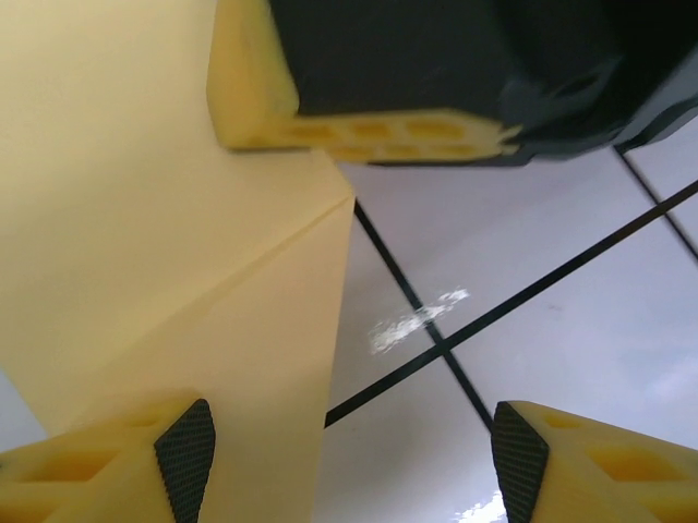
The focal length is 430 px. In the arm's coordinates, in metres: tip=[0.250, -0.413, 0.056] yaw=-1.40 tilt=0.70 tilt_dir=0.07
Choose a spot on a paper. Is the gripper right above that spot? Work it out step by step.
Paper: at (164, 240)
Spot straight below the gripper: (339, 403)
Offset right in the picture ≈ -0.044 m
Offset up in the picture ≈ 0.040 m
Picture right, in the arm's axes = (cos(yaw), sin(yaw)) = (cos(-1.40), sin(-1.40)) = (0.170, -0.985)
Picture up, in the arm's axes = (-sin(yaw), cos(yaw)) = (0.985, 0.170)
Move = offset right × picture right + offset up × picture up = -0.044 × (0.170, -0.985) + 0.040 × (0.985, 0.170) = (0.032, 0.050) m
Goal = tip + move = (0.250, -0.413) + (0.032, 0.050) = (0.282, -0.363) m
Distance to move = √(0.032² + 0.050²) = 0.059 m
Lined up (within 0.02 m)? 0.059 ≥ 0.02, so no
